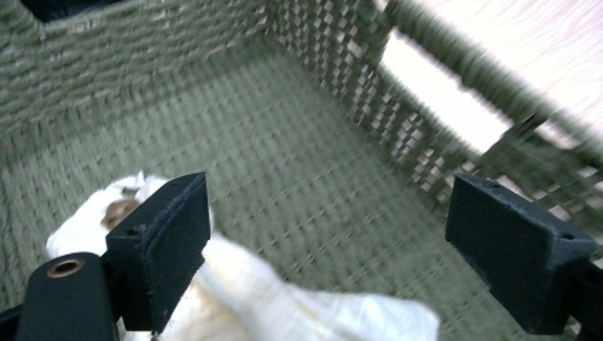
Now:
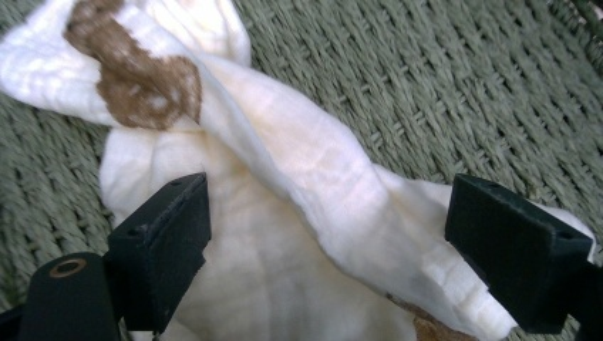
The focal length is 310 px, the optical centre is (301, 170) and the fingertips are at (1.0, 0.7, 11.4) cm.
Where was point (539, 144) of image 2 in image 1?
[397, 258]
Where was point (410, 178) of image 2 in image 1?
[319, 290]
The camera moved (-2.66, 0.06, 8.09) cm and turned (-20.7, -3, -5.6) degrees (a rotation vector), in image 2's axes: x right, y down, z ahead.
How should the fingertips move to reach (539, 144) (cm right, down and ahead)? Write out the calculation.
In image 1: (397, 258)
Lens distortion: small
Without the rotation = (397, 258) rotated by (20.7, 3, 5.6) degrees = (407, 154)
Disparity in x = 407 - 539 = -132 px
Pixels from centre = 407 - 301 = 106 px
Depth = (focal length * move right - pixels from centre * move ahead) / disparity = (310 * (-2.66) - 106 * 8.09) / (-132) = (-824.6 - 857.54) / (-132) = -1682.14 / (-132) = 12.7 cm
Right of the camera: about 9.9 cm
Down from the camera: about -1.1 cm
From the fingertips = (right, down, depth) - fingertips = (9.9, -1.1, 12.7) - (1.0, 0.7, 11.4) = (8.9, -1.8, 1.3) cm
Between the fingers? no
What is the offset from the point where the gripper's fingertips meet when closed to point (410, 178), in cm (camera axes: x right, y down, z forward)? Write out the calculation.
In image 1: (319, 290)
Lens distortion: small
Without the rotation = (319, 290) rotated by (20.7, 3, 5.6) degrees = (328, 175)
Disparity in x = 328 - 410 = -82 px
Pixels from centre = 328 - 301 = 27 px
Depth = (focal length * move right - pixels from centre * move ahead) / disparity = (310 * (-2.66) - 27 * 8.09) / (-82) = (-824.6 - 218.43) / (-82) = -1043.03 / (-82) = 12.7 cm
Right of the camera = (x - centre x) * depth / focal length = (410 - 301) * 12.7 / 310 = 4.5 cm
Down from the camera = (y - centre y) * depth / focal length = (178 - 170) * 12.7 / 310 = 0.3 cm
From the fingertips = (right, down, depth) - fingertips = (4.5, 0.3, 12.7) - (1.0, 0.7, 11.4) = (3.5, -0.4, 1.3) cm
Between the fingers? maybe
